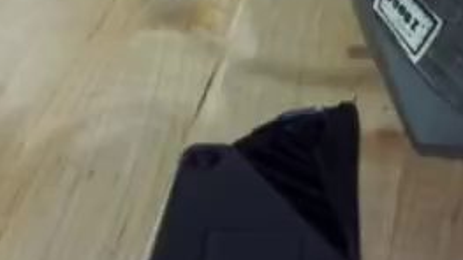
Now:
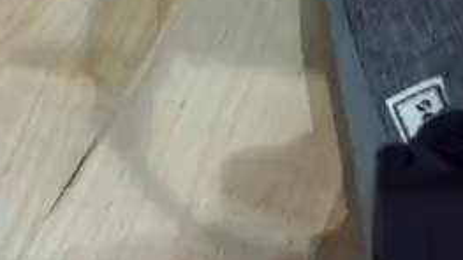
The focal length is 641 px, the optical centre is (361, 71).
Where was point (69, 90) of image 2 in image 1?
[187, 39]
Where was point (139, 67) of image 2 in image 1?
[236, 12]
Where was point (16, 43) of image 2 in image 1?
[139, 15]
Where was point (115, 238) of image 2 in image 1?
[246, 130]
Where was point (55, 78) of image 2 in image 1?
[174, 32]
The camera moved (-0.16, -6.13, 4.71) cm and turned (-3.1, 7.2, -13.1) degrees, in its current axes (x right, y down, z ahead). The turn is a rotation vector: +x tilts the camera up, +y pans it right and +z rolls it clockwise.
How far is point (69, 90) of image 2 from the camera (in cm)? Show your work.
In image 1: (187, 39)
Lens distortion: small
Corrected for the turn = (187, 39) rotated by (3.1, -7.2, 13.1) degrees = (113, -48)
Parallax in y = -48 - 90 = -138 px
Pixels from centre = -48 - 71 = -119 px
Depth = (focal length × move down - pixels from centre × move ahead) / parallax = (641 × (-6.13) - (-119) × 4.71) / (-138) = (-3929.33 - (-560.49)) / (-138) = -3368.84 / (-138) = 24.4 cm
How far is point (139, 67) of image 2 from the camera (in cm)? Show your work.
In image 1: (236, 12)
Lens distortion: small
Corrected for the turn = (236, 12) rotated by (3.1, -7.2, 13.1) degrees = (171, -63)
Parallax in y = -63 - 67 = -130 px
Pixels from centre = -63 - 71 = -134 px
Depth = (focal length × move down - pixels from centre × move ahead) / parallax = (641 × (-6.13) - (-134) × 4.71) / (-130) = (-3929.33 - (-631.14)) / (-130) = -3298.19 / (-130) = 25.4 cm
